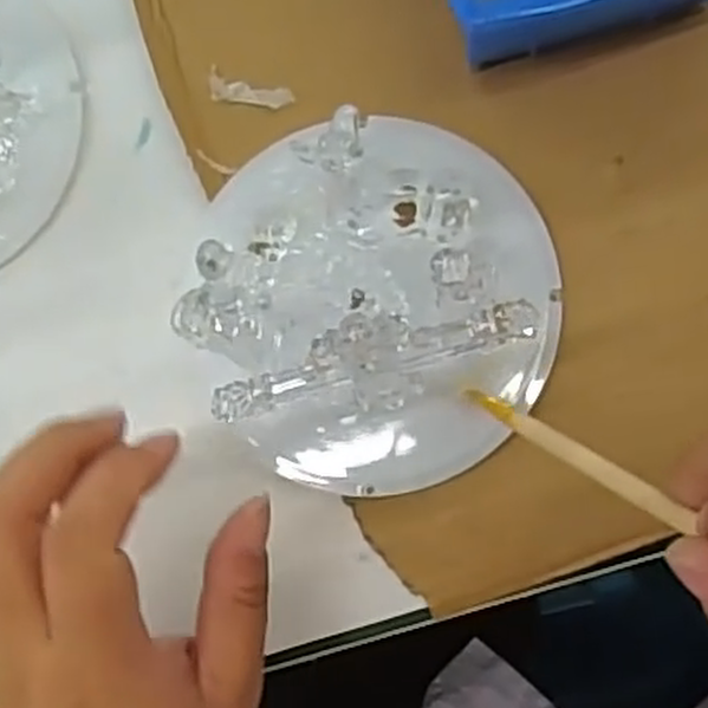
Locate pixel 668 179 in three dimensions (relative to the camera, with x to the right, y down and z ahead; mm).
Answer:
(108, -60, 332)

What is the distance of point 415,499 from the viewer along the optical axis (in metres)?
0.327

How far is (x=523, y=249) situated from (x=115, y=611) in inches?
7.09

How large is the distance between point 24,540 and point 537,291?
0.610 feet

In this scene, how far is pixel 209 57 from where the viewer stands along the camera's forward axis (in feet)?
1.156

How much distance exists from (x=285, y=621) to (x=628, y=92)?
8.63 inches

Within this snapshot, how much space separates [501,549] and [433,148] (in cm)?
13.9

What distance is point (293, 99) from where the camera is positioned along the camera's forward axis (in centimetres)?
34.6

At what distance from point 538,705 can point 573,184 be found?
0.745 feet

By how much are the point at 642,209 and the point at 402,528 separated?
0.456ft

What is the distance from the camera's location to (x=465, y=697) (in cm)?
43.1

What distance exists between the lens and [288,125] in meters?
0.346

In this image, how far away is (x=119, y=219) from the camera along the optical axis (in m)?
0.349

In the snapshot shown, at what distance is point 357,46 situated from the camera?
13.67 inches

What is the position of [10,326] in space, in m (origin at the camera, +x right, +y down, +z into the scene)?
(-0.131, -0.010, 0.353)

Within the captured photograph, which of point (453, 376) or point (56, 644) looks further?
point (453, 376)

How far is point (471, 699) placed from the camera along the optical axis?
16.91 inches

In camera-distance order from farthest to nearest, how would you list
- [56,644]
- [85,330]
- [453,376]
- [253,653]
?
[85,330] → [453,376] → [253,653] → [56,644]

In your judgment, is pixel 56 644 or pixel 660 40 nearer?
pixel 56 644

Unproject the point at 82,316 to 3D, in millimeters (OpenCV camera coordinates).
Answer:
(-102, -14, 349)

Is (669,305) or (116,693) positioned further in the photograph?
(669,305)

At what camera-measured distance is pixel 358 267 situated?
0.318 metres

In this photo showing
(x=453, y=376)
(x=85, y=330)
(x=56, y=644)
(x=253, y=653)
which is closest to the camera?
(x=56, y=644)
